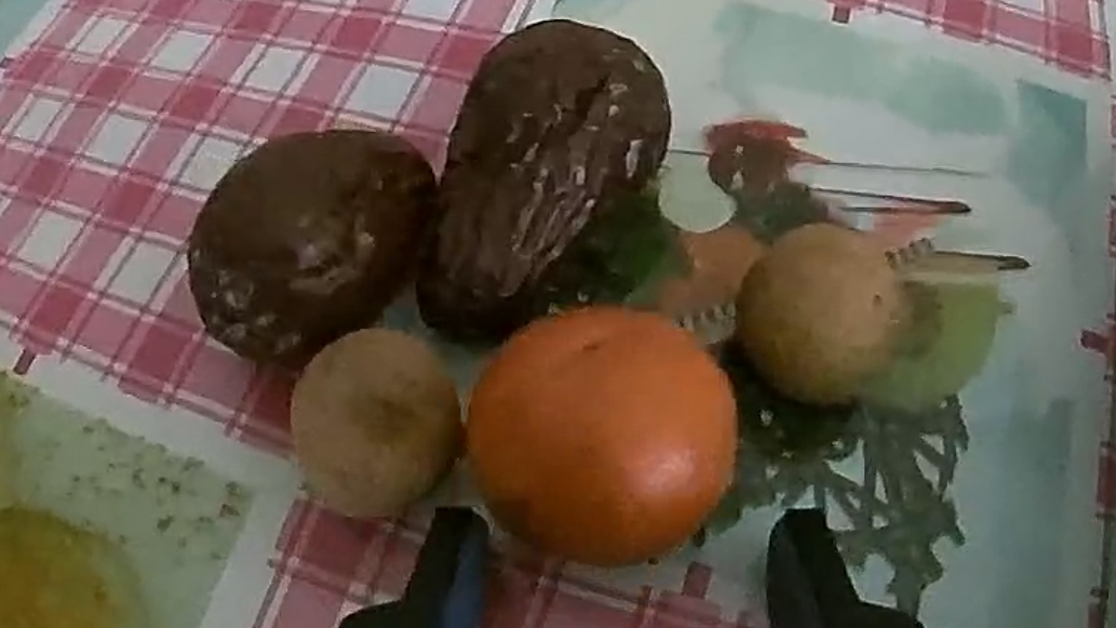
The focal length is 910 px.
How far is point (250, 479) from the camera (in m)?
0.130
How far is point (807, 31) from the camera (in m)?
0.177
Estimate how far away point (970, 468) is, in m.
0.134
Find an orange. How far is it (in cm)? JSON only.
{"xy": [604, 424], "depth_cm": 10.7}
